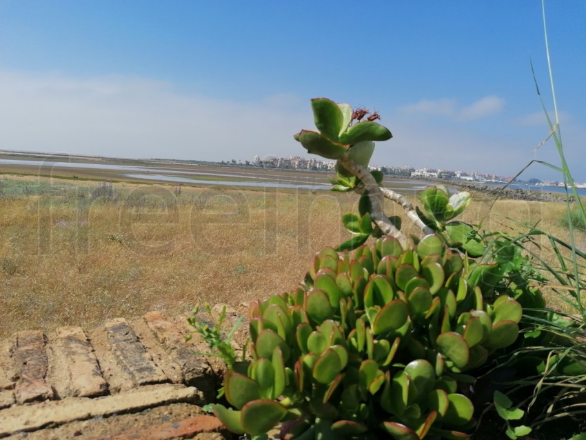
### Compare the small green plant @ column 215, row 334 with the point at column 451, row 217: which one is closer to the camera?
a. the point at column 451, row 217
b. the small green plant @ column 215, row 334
b.

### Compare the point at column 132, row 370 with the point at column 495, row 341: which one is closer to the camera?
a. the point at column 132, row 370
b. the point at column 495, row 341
b.

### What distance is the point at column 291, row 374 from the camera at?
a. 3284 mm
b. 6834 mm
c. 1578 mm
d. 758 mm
d.

